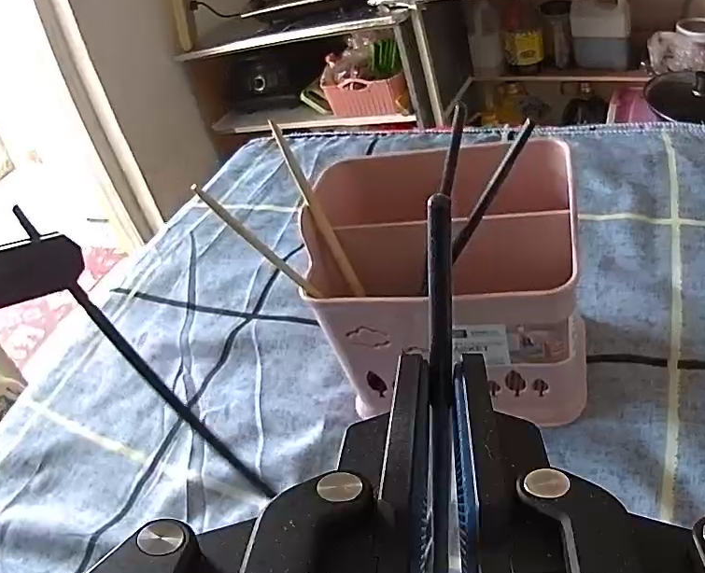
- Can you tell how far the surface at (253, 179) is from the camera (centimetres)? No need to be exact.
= 68
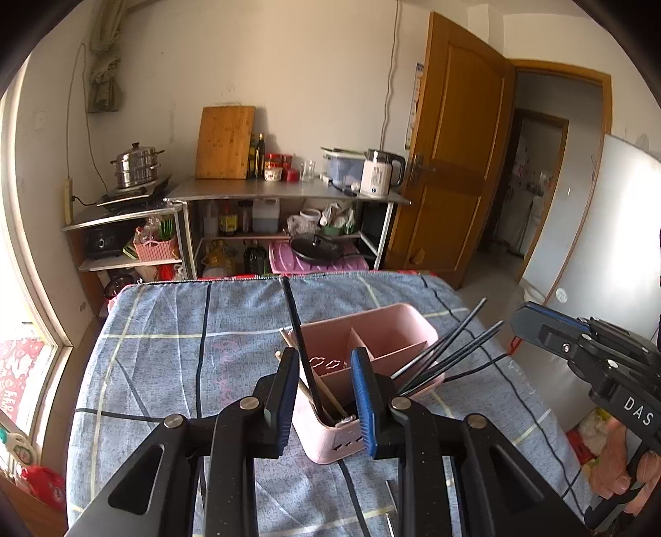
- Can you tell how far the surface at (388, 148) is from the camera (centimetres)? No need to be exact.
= 147
